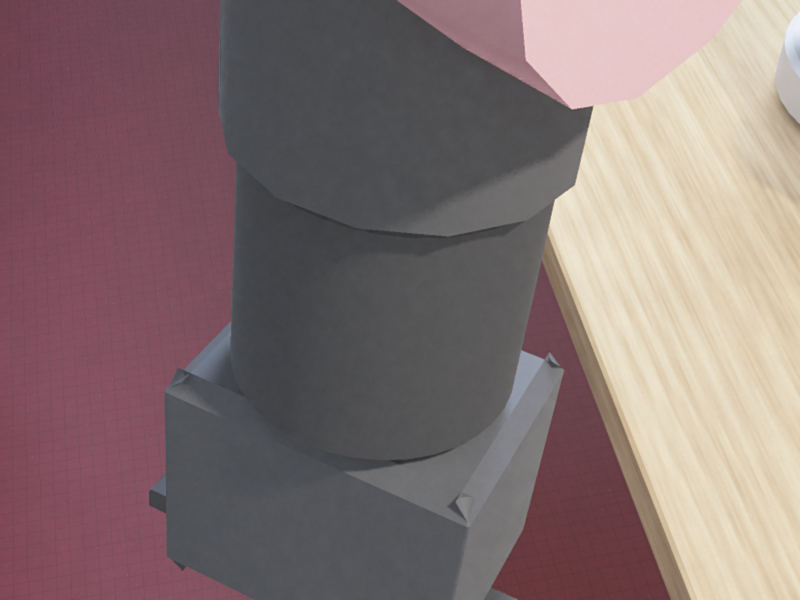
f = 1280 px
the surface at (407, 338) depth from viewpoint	217 mm.
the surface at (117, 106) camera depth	2201 mm.
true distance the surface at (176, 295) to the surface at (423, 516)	1713 mm.
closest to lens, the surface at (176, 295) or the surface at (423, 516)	The surface at (423, 516).
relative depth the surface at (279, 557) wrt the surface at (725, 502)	-342 mm.
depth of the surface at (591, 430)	1758 mm.
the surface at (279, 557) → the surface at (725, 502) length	388 mm.
